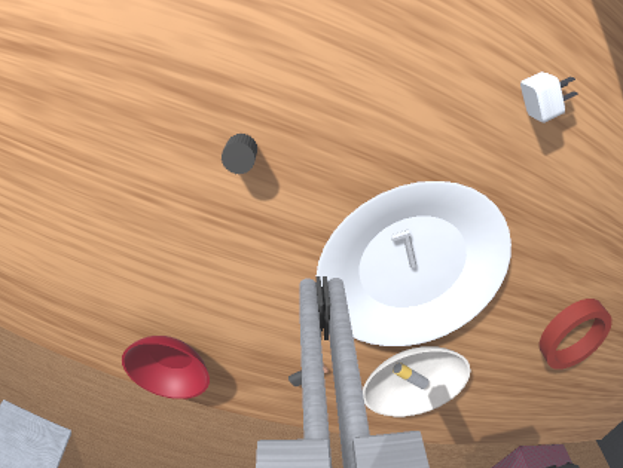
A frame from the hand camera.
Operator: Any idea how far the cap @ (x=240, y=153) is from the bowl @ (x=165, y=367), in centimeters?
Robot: 27.6 cm
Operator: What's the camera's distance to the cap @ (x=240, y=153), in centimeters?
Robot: 27.2 cm
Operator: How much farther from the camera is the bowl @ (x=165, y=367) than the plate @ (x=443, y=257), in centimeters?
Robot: 6.6 cm
